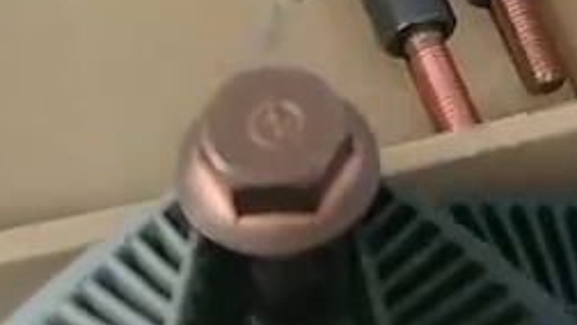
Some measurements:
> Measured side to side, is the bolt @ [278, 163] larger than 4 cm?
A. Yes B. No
B
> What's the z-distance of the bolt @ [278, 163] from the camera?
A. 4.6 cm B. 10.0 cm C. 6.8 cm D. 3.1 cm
B
